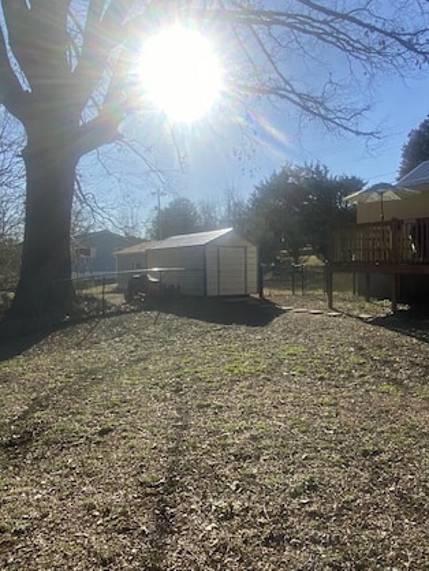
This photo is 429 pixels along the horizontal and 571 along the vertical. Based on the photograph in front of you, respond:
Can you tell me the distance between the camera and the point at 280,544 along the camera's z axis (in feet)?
9.05

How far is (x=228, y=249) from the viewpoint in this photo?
18.6 m

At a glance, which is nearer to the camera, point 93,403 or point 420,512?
point 420,512

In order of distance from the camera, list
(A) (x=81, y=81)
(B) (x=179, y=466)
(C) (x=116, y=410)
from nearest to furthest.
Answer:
(B) (x=179, y=466)
(C) (x=116, y=410)
(A) (x=81, y=81)

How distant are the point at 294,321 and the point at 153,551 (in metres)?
9.03

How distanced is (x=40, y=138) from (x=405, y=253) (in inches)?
343

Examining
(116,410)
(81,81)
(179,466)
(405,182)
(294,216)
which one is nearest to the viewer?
(179,466)

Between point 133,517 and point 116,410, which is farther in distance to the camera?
point 116,410

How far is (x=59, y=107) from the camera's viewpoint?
1213 centimetres

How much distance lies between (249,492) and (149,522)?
0.67m

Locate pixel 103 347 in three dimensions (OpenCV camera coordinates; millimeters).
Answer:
(-1895, 1065, 9140)

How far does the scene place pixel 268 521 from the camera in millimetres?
3004

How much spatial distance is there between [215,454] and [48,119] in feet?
33.3

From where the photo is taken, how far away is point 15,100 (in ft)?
38.3

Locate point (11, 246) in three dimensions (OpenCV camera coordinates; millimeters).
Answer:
(-8303, -1608, 22022)

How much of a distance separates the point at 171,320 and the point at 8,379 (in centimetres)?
580

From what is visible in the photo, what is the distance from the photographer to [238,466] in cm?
379

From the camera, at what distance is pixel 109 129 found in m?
12.7

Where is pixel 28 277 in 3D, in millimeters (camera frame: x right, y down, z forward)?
(-4249, -175, 12257)

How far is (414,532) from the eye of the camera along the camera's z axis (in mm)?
2796

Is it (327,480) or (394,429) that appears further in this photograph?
(394,429)

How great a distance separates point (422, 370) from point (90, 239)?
2178 inches

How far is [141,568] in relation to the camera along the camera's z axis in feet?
8.48
